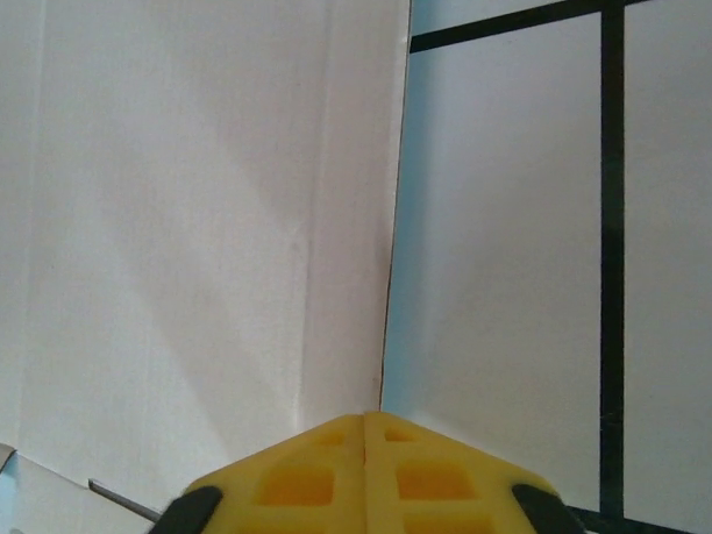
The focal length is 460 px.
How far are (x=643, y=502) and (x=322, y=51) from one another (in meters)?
0.121

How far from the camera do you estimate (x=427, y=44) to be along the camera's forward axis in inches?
4.13

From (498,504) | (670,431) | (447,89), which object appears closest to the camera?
(498,504)

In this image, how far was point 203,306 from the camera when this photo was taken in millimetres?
135

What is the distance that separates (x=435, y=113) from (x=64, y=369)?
15.7cm

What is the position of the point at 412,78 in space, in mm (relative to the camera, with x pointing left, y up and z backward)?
(-13, 44, -107)

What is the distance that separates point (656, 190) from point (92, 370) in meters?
0.173

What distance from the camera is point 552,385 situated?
9.2 centimetres

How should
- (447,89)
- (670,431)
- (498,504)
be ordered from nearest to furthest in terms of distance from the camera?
(498,504)
(670,431)
(447,89)

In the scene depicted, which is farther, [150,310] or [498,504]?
[150,310]

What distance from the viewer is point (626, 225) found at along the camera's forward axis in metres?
0.086

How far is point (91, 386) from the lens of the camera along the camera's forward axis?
159 mm

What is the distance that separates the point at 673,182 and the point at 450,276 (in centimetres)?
4.5

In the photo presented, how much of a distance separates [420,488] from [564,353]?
1.60 inches

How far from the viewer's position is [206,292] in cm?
13.5

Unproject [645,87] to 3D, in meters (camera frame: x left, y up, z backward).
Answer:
(-0.054, 0.033, -0.085)

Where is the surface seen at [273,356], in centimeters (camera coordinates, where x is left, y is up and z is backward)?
(2.2, -2.4, -12.3)

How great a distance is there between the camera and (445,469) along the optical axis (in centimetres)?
7.0

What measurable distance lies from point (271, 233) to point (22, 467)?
0.149 metres

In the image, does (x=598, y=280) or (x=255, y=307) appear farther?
(x=255, y=307)

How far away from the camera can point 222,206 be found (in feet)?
0.435

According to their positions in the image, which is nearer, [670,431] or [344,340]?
[670,431]

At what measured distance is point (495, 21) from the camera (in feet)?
0.322
